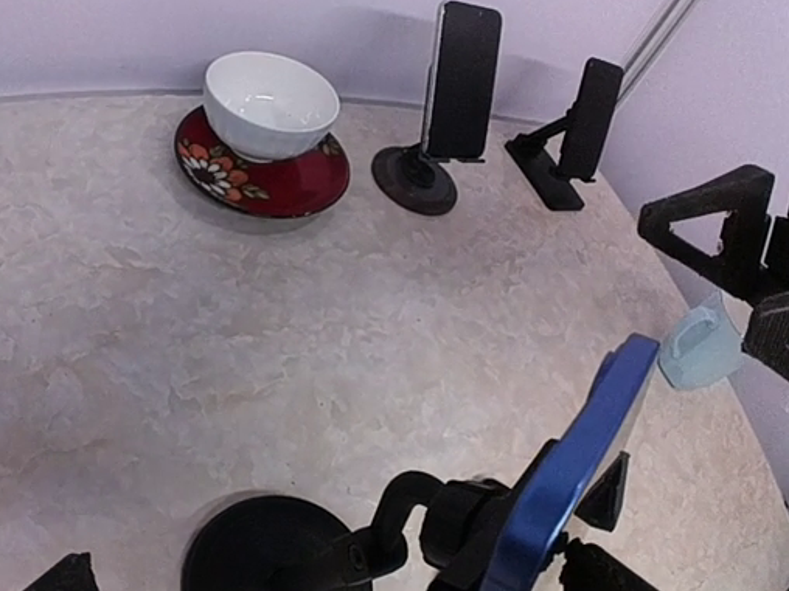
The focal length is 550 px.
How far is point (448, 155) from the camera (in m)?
0.480
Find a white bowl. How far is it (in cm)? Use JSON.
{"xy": [272, 106], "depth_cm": 48.1}
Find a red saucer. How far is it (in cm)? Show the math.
Location: (300, 186)
Opposite edges: (175, 151), (347, 185)
Size in the image = √((347 - 175)² + (185 - 151)²) = 175 px
Actual size ≈ 15.3 cm
Depth = focal length × actual size / size in the image = 550 × 15.3 / 175 = 48.1 cm
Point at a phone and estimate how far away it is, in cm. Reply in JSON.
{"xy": [469, 28], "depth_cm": 42.2}
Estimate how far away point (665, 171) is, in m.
0.696
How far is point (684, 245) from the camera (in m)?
0.216
